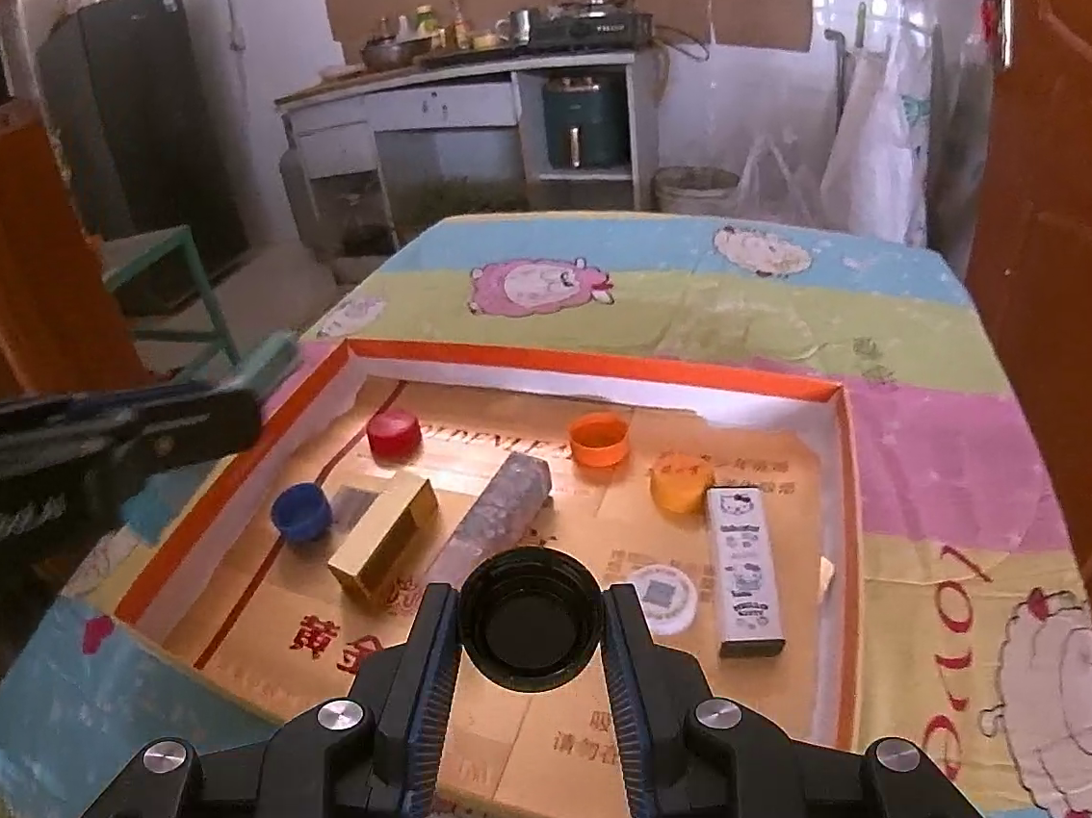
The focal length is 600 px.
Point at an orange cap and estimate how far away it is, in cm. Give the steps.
Pixel: (600, 441)
Edges: (568, 442), (629, 440)
Apparent size = √((629 - 568)² + (442 - 440)²) = 61 px
Actual size ≈ 3.1 cm
Distance = focal length × actual size / apparent size = 600 × 3.1 / 61 = 30.5 cm
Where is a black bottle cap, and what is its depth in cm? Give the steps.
Pixel: (530, 619)
Edges: (532, 546), (532, 693)
Apparent size = 693 - 546 = 147 px
Actual size ≈ 3.1 cm
Distance = focal length × actual size / apparent size = 600 × 3.1 / 147 = 12.7 cm
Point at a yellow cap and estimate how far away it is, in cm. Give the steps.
Pixel: (682, 484)
Edges: (649, 484), (713, 484)
Apparent size = 713 - 649 = 64 px
Actual size ≈ 2.9 cm
Distance = focal length × actual size / apparent size = 600 × 2.9 / 64 = 27.2 cm
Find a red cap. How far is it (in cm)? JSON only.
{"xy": [393, 434], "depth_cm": 31.2}
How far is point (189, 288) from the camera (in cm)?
222.0
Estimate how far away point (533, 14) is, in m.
1.63
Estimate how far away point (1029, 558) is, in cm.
21.2
